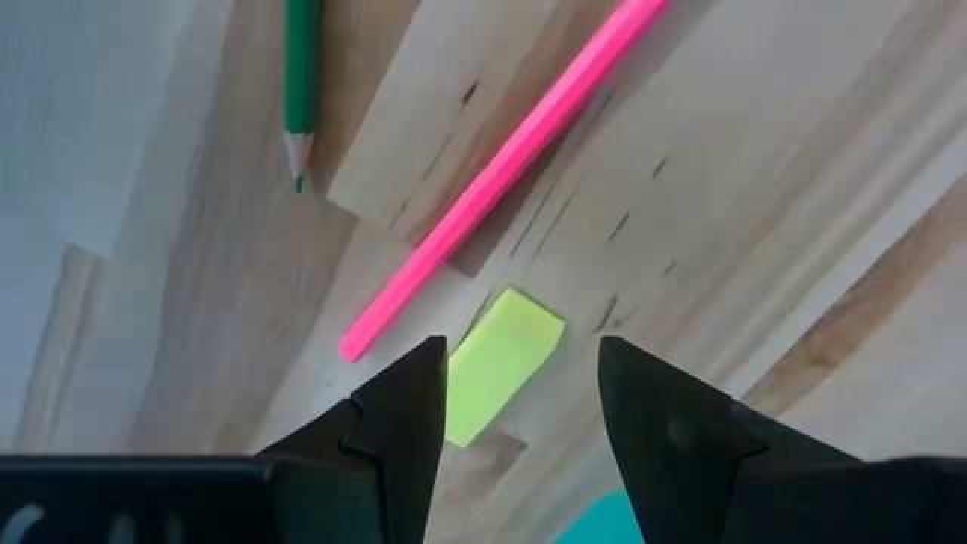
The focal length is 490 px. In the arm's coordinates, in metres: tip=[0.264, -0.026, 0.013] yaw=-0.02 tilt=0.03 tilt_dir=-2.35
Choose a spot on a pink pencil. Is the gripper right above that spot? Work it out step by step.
Pink pencil: pixel (499, 166)
Spot straight below the gripper: (526, 310)
Offset right in the image ≈ -0.008 m
Offset up in the image ≈ 0.040 m
Image right, in the arm's axes = (cos(yaw), sin(yaw)) = (cos(-0.02), sin(-0.02)) = (1.000, -0.020)
Image up, in the arm's axes = (-sin(yaw), cos(yaw)) = (0.020, 1.000)
Move = offset right × image right + offset up × image up = -0.008 × (1.000, -0.020) + 0.040 × (0.020, 1.000) = (-0.007, 0.040) m
Target = tip + move = (0.264, -0.026) + (-0.007, 0.040) = (0.257, 0.014) m
Length of the move = √((-0.007)² + 0.040²) = 0.041 m
Lined up (within 0.02 m)? 0.041 ≥ 0.02, so no
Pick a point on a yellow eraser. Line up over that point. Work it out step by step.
Yellow eraser: pixel (502, 363)
Spot straight below the gripper: (526, 310)
Offset right in the image ≈ -0.007 m
Offset up in the image ≈ -0.017 m
Image right, in the arm's axes = (cos(yaw), sin(yaw)) = (cos(-0.02), sin(-0.02)) = (1.000, -0.020)
Image up, in the arm's axes = (-sin(yaw), cos(yaw)) = (0.020, 1.000)
Move = offset right × image right + offset up × image up = -0.007 × (1.000, -0.020) + (-0.017) × (0.020, 1.000) = (-0.007, -0.017) m
Target = tip + move = (0.264, -0.026) + (-0.007, -0.017) = (0.257, -0.043) m
Length of the move = √((-0.007)² + (-0.017)²) = 0.018 m
Lined up to begin with (within 0.02 m)? 0.018 < 0.02, so yes
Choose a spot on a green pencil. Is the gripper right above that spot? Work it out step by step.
Green pencil: pixel (302, 83)
Spot straight below the gripper: (526, 310)
Offset right in the image ≈ -0.053 m
Offset up in the image ≈ 0.059 m
Image right, in the arm's axes = (cos(yaw), sin(yaw)) = (cos(-0.02), sin(-0.02)) = (1.000, -0.020)
Image up, in the arm's axes = (-sin(yaw), cos(yaw)) = (0.020, 1.000)
Move = offset right × image right + offset up × image up = -0.053 × (1.000, -0.020) + 0.059 × (0.020, 1.000) = (-0.052, 0.060) m
Target = tip + move = (0.264, -0.026) + (-0.052, 0.060) = (0.212, 0.034) m
Length of the move = √((-0.052)² + 0.060²) = 0.079 m
Lined up (within 0.02 m)? 0.079 ≥ 0.02, so no
